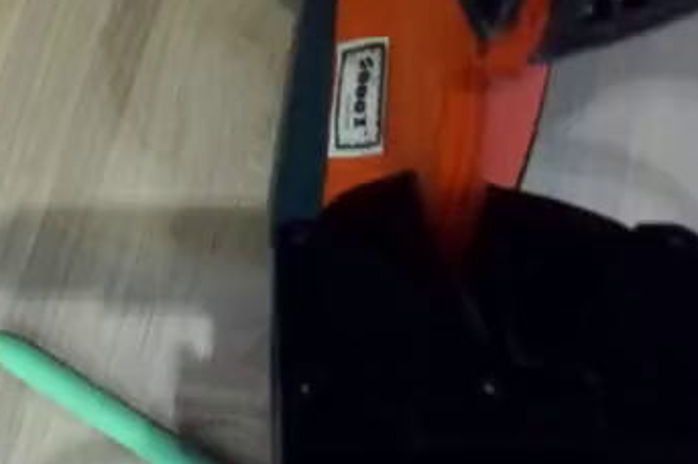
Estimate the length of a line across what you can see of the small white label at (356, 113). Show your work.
True size ≈ 3.2 cm
Opposite edges: (354, 155), (361, 39)
Apparent size = √((361 - 354)² + (155 - 39)²) = 116 px
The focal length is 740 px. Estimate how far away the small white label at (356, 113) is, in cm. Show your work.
Distance from the camera = focal length × true size / apparent size = 740 × 3.2 / 116 = 20.4 cm
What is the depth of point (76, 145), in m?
0.26
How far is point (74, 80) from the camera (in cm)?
26.3
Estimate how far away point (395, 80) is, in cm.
19.6
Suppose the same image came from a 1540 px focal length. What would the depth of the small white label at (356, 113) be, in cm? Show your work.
Distance from the camera = focal length × true size / apparent size = 1540 × 3.2 / 116 = 42.5 cm
